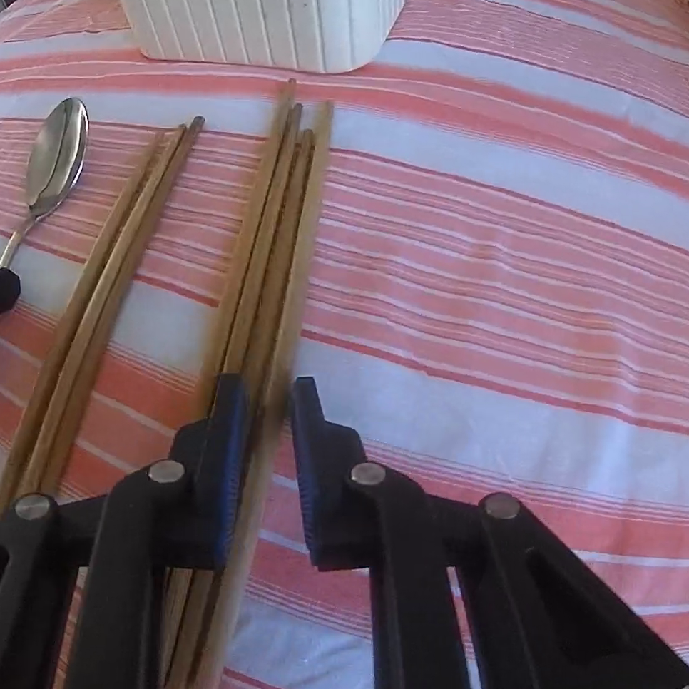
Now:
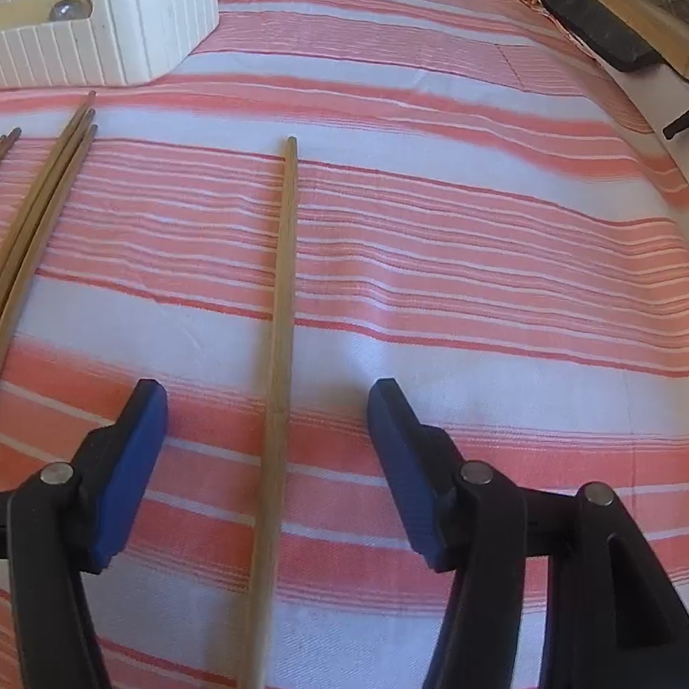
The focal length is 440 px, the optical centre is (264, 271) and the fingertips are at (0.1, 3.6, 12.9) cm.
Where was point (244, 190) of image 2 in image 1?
[498, 237]
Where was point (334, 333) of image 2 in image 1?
[598, 418]
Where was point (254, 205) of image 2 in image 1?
[510, 257]
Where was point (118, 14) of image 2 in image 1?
out of view
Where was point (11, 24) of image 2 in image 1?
out of view
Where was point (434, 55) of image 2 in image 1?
[630, 73]
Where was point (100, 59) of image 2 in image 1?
[294, 39]
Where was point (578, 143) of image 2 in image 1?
out of view
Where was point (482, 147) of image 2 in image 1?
[686, 200]
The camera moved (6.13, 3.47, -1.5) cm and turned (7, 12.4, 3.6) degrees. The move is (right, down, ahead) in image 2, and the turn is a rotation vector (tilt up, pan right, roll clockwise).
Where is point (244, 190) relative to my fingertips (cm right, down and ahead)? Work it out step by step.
Match in image 1: (498, 237)
Lens distortion: too large to triangulate
Estimated depth ≈ 17.6 cm
Right of the camera = (x - centre x) * depth / focal length = (244 - 264) * 17.6 / 440 = -0.8 cm
Down from the camera = (y - centre y) * depth / focal length = (190 - 271) * 17.6 / 440 = -3.2 cm
Offset = (right, down, depth) - fingertips = (-0.8, -3.2, 17.6) - (0.1, 3.6, 12.9) = (-0.9, -6.8, 4.7) cm
Between the fingers? no
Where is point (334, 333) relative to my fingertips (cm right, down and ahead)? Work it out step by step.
Match in image 1: (598, 418)
Lens distortion: too large to triangulate
Estimated depth ≈ 13.5 cm
Right of the camera = (x - centre x) * depth / focal length = (334 - 264) * 13.5 / 440 = 2.1 cm
Down from the camera = (y - centre y) * depth / focal length = (333 - 271) * 13.5 / 440 = 1.9 cm
Offset = (right, down, depth) - fingertips = (2.1, 1.9, 13.5) - (0.1, 3.6, 12.9) = (2.0, -1.7, 0.6) cm
Between the fingers? maybe
